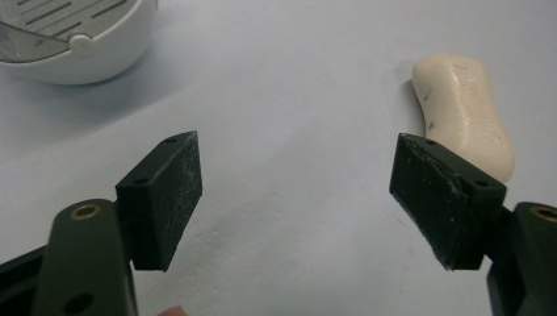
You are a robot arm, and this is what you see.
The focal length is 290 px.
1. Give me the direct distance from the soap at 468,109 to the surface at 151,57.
20.1 centimetres
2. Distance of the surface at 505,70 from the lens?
23.7 centimetres
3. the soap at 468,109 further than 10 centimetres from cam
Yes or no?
yes
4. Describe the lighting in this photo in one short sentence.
The lighting is soft and slightly dim, with faint, diffuse shadows on the pale surface.
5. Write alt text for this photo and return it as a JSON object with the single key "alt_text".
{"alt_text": "Two black gripper fingers held open over a pale surface, with a cream bar of soap on the right and part of a white slotted container at the top left."}
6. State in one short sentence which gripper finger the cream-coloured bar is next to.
The cream-coloured bar is next to the right gripper finger.
